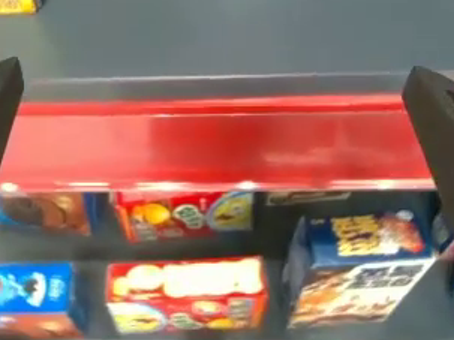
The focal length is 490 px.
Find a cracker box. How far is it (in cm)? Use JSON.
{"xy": [171, 295], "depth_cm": 43.6}
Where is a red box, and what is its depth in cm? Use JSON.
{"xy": [159, 214], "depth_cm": 51.9}
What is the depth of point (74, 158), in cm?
19.8
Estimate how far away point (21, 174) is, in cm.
20.3
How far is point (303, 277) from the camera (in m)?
0.41
